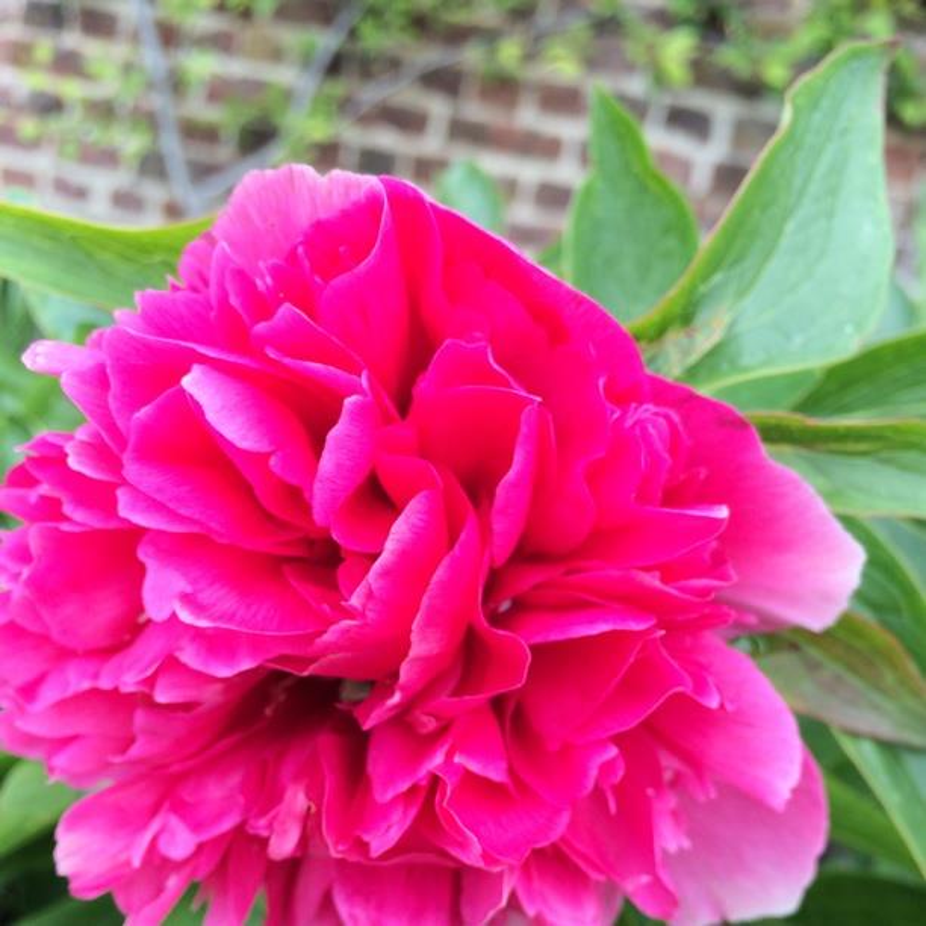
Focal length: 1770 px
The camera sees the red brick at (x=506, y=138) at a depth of 3.36 metres.
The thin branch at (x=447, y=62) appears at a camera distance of 3.40 metres.
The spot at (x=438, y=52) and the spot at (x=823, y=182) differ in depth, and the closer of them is the spot at (x=823, y=182).
